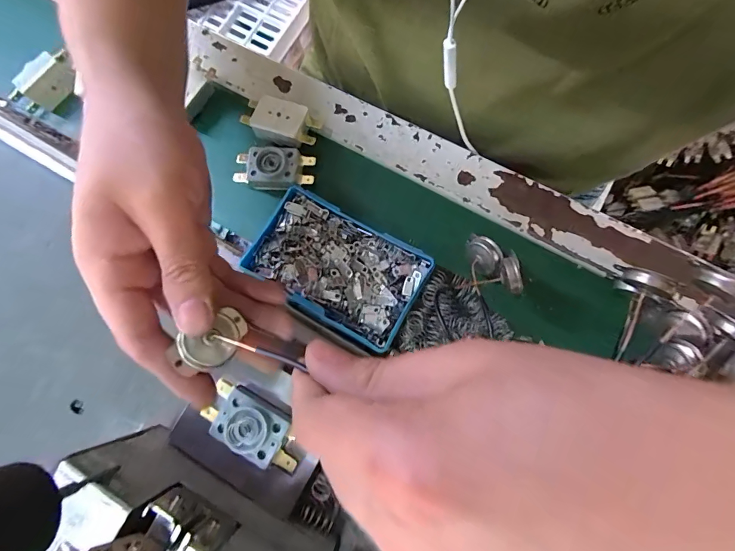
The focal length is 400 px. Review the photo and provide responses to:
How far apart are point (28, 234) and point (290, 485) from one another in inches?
9.96

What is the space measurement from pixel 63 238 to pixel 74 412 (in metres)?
0.12

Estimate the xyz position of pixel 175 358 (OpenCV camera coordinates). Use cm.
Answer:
(-8.5, 3.7, 18.0)

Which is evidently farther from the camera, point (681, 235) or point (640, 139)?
point (681, 235)

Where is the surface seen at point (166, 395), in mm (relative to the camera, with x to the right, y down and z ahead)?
(-129, 77, 261)

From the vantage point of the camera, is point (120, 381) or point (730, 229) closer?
point (120, 381)

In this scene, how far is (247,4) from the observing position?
61.4cm

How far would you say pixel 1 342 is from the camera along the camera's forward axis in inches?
10.87

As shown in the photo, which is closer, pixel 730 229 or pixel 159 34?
pixel 159 34

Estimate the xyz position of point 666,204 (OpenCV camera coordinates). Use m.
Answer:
(0.527, -0.126, 0.714)

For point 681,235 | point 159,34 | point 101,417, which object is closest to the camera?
point 159,34

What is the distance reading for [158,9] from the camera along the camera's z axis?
8.99 inches

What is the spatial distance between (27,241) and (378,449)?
0.31 metres

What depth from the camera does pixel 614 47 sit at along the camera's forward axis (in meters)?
0.22

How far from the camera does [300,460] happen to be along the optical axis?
0.726 feet

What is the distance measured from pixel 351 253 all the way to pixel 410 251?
0.134ft

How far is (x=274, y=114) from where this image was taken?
0.30 m

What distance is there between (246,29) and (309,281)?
1.662 feet

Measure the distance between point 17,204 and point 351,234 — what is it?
24.4 cm

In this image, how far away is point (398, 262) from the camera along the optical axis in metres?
0.27

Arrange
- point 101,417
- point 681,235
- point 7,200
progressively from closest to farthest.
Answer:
point 101,417, point 7,200, point 681,235

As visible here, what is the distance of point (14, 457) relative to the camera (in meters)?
0.26

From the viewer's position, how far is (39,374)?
268mm
